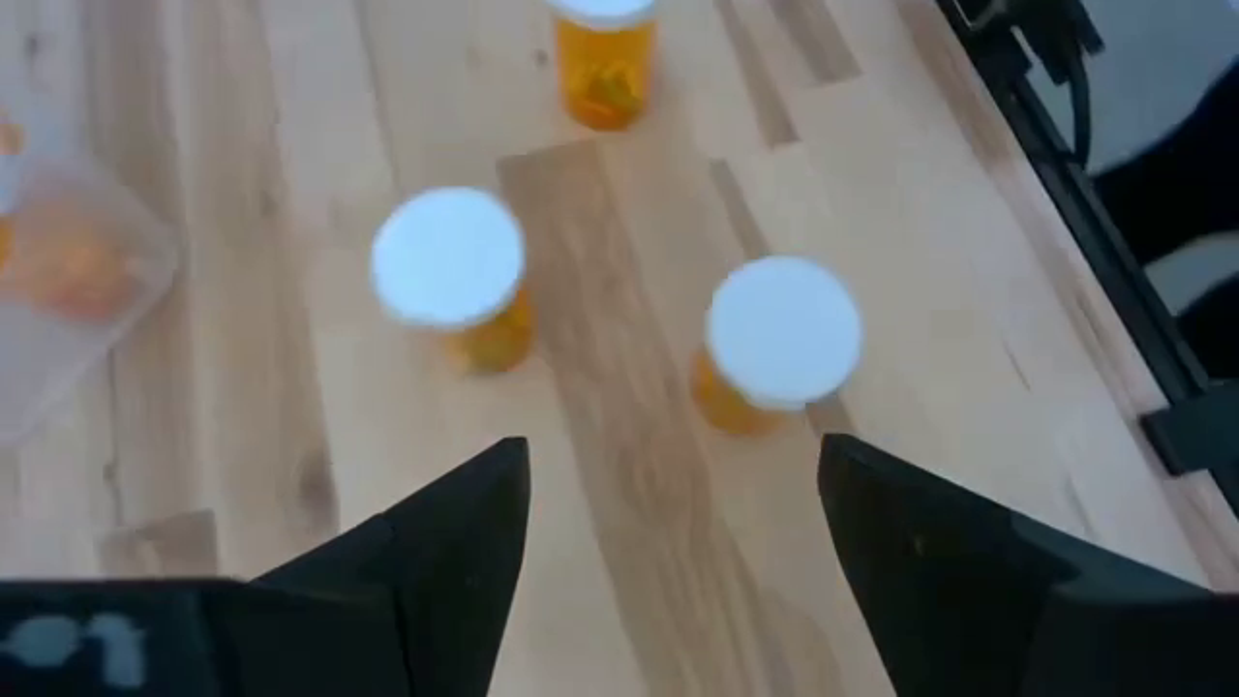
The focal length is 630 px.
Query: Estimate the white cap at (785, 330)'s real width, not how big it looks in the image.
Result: Maybe 0.045 meters.
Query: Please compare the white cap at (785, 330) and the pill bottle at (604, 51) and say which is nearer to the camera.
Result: That would be the white cap.
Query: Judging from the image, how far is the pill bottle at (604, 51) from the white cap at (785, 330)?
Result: 0.131 meters or so.
